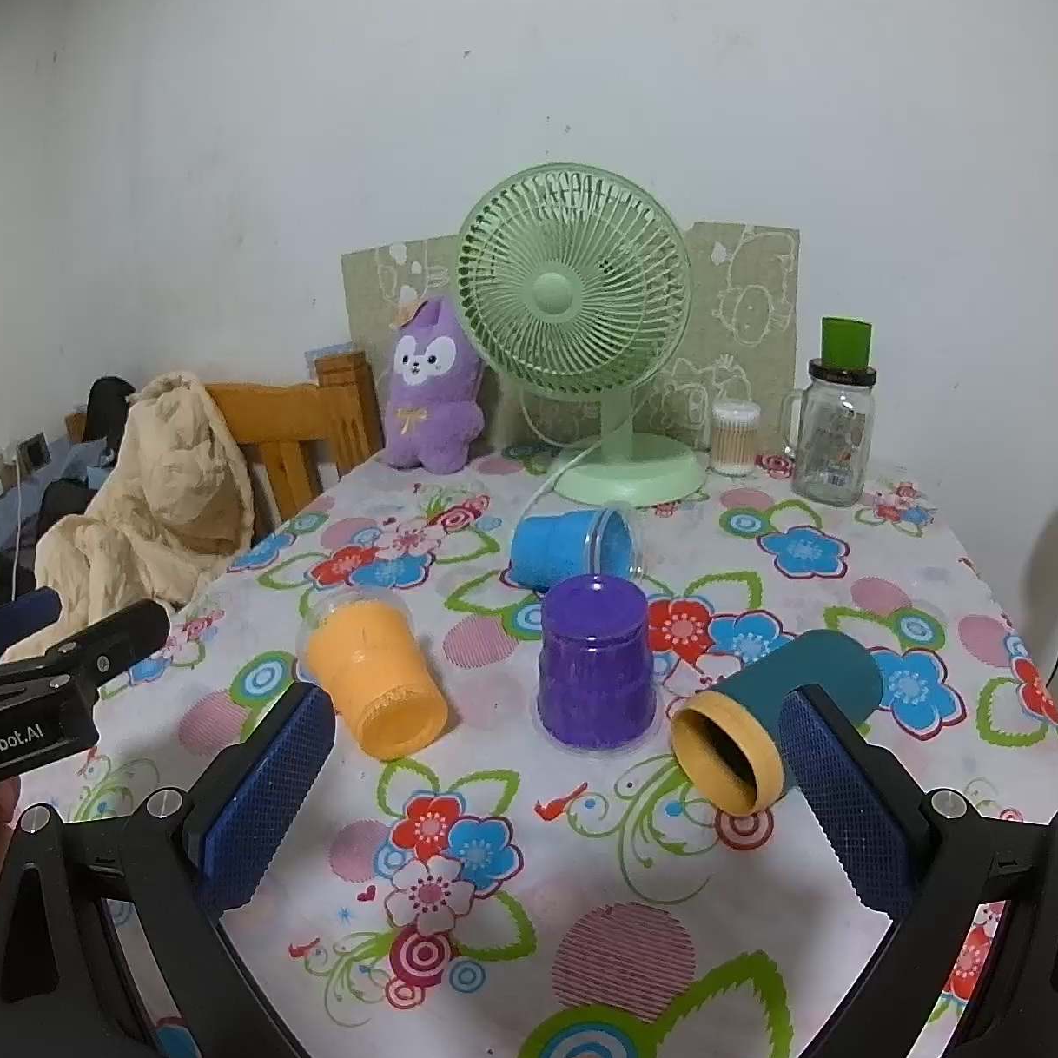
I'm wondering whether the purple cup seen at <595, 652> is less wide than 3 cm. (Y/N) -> N.
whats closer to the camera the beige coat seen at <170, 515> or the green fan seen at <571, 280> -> The green fan is nearer.
